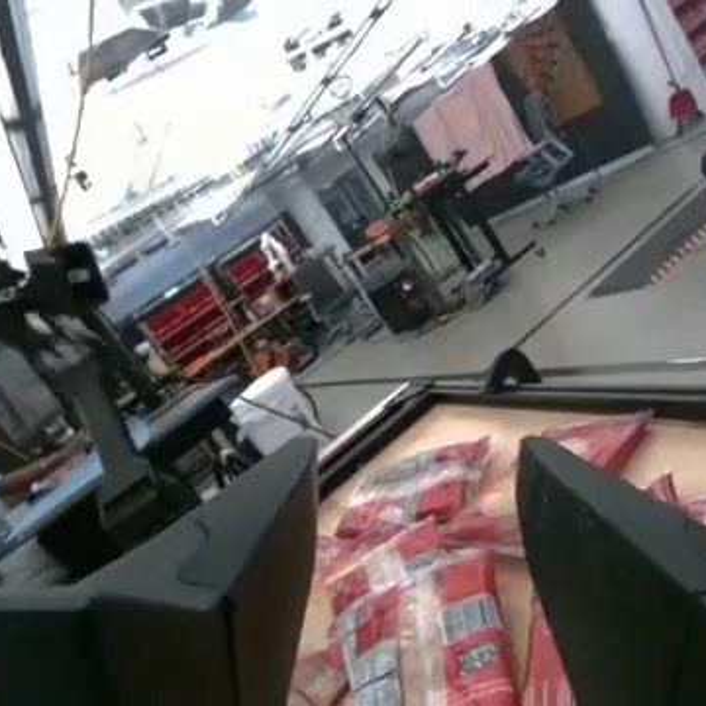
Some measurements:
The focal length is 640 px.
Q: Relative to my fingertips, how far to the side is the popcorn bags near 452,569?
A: It comes to 0.050 m to the right.
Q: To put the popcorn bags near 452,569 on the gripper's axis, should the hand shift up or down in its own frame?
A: Shift down.
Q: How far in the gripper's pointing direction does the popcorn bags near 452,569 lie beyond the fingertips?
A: Around 0.254 m forward.
